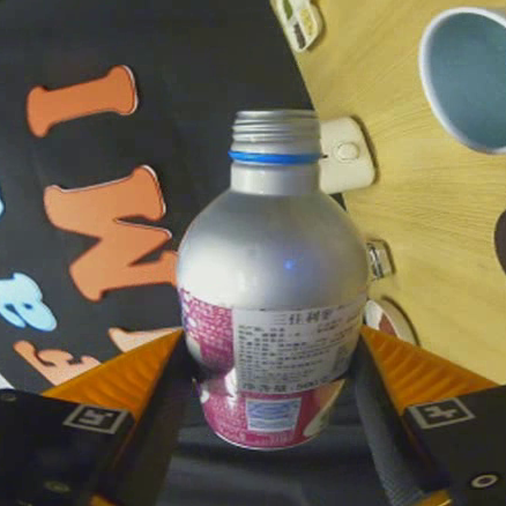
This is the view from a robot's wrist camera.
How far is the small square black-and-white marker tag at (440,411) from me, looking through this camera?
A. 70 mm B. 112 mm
A. 70 mm
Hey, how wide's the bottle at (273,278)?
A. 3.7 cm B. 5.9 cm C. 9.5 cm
B. 5.9 cm
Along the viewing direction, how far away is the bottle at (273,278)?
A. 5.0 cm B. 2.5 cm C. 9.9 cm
C. 9.9 cm
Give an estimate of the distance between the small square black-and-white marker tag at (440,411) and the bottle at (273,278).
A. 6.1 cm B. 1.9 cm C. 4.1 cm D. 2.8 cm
A. 6.1 cm
